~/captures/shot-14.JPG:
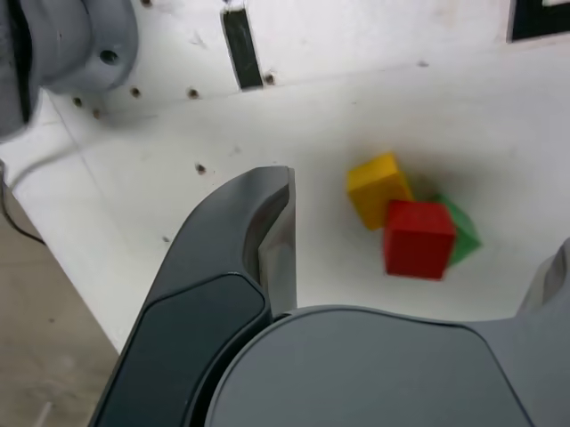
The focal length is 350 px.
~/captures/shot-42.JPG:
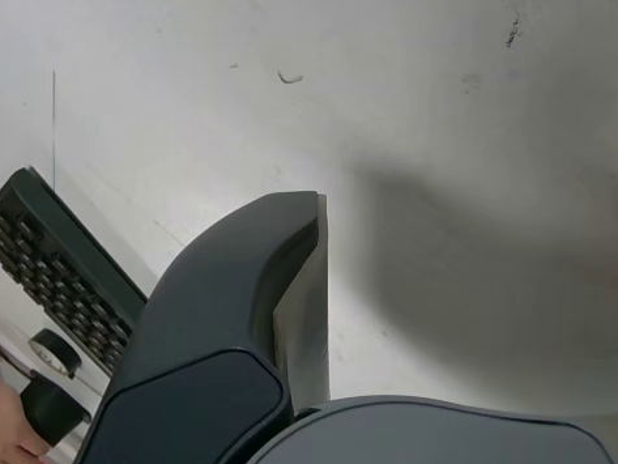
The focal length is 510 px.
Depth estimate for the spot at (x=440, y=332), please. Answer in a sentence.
Seen from the camera, the spot at (x=440, y=332) lies at a depth of 18.2 centimetres.

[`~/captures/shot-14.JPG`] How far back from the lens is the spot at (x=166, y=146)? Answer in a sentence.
The spot at (x=166, y=146) appears at a camera distance of 30.7 centimetres.

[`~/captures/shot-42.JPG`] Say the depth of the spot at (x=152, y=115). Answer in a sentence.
In camera coordinates, the spot at (x=152, y=115) has a depth of 18.0 centimetres.

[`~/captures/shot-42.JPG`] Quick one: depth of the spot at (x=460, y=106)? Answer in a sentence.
The distance from the camera to the spot at (x=460, y=106) is 12.7 centimetres.

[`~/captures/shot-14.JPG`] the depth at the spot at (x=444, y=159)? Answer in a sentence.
The range from the camera to the spot at (x=444, y=159) is 26.6 centimetres.

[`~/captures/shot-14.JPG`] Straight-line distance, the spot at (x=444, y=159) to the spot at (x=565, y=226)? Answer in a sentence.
Going straight from the spot at (x=444, y=159) to the spot at (x=565, y=226) covers 11.5 centimetres.

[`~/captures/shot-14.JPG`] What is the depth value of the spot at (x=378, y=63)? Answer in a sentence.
The picture puts the spot at (x=378, y=63) at a depth of 24.0 centimetres.

